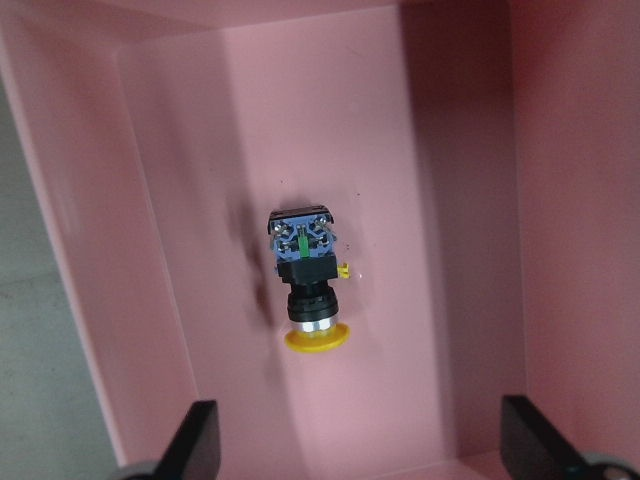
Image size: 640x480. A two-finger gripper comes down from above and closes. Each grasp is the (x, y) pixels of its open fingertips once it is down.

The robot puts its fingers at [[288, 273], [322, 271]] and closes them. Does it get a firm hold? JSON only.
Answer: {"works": false, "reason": "too_narrow"}

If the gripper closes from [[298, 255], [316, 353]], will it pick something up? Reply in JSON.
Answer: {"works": false, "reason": "finger_hits_object"}

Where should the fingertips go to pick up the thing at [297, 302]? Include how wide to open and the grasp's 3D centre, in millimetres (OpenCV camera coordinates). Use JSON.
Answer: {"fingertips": [[260, 279], [350, 265]], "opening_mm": 54, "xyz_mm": [-9, 18, 274]}

